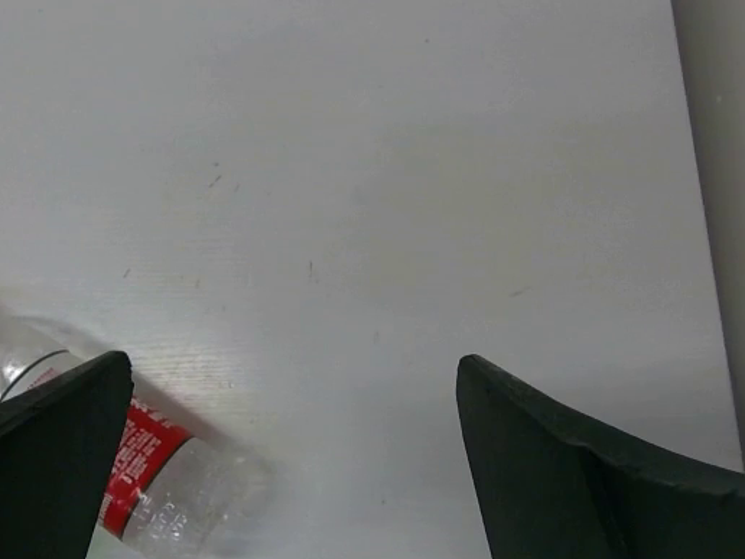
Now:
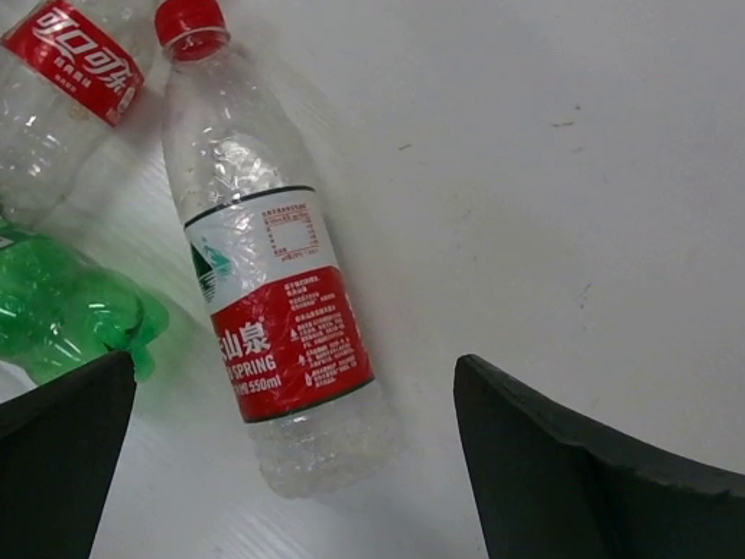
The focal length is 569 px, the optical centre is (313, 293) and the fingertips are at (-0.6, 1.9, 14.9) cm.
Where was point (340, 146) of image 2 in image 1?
[83, 306]
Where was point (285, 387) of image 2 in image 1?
[118, 492]
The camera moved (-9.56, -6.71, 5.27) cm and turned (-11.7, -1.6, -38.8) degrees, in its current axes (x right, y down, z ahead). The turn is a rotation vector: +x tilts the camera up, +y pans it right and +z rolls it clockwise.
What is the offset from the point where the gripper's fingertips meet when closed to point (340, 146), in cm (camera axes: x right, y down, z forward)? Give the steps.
In image 1: (83, 306)
Lens distortion: small
Without the rotation = (83, 306) rotated by (11.7, 1.6, 38.8) degrees = (173, 50)
Shift in x = 173 - 340 = -167 px
Pixels from centre = 173 - 313 = -140 px
Depth = (focal length * move right - pixels from centre * move ahead) / shift = (569 * (-9.56) - (-140) * 5.27) / (-167) = (-5439.64 - (-737.8)) / (-167) = -4701.84 / (-167) = 28.2 cm
Right of the camera = (x - centre x) * depth / focal length = (340 - 313) * 28.2 / 569 = 1.3 cm
Down from the camera = (y - centre y) * depth / focal length = (146 - 293) * 28.2 / 569 = -7.3 cm
Offset = (right, down, depth) - fingertips = (1.3, -7.3, 28.2) - (-0.6, 1.9, 14.9) = (1.9, -9.2, 13.3) cm
Would closing now pinch that exact spot? no
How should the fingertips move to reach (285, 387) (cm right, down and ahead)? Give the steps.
In image 1: (118, 492)
Lens distortion: small
Without the rotation = (118, 492) rotated by (11.7, 1.6, 38.8) degrees = (97, 223)
Shift in x = 97 - 285 = -188 px
Pixels from centre = 97 - 313 = -216 px
Depth = (focal length * move right - pixels from centre * move ahead) / shift = (569 * (-9.56) - (-216) * 5.27) / (-188) = (-5439.64 - (-1138.32)) / (-188) = -4301.32 / (-188) = 22.9 cm
Right of the camera = (x - centre x) * depth / focal length = (285 - 313) * 22.9 / 569 = -1.1 cm
Down from the camera = (y - centre y) * depth / focal length = (387 - 293) * 22.9 / 569 = 3.8 cm
Offset = (right, down, depth) - fingertips = (-1.1, 3.8, 22.9) - (-0.6, 1.9, 14.9) = (-0.5, 1.9, 8.0) cm
Would closing now pinch that exact spot? no
